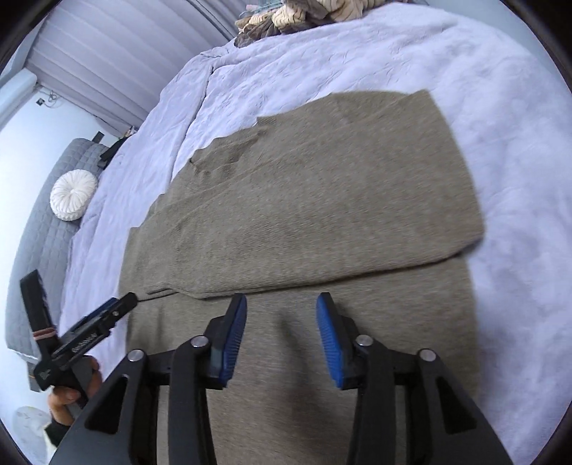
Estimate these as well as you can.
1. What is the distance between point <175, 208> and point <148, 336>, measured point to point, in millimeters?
176 mm
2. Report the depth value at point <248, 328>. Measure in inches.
6 in
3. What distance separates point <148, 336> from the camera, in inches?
9 in
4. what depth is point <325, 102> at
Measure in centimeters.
20 cm
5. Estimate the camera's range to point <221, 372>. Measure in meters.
0.07 m
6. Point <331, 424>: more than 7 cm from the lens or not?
yes
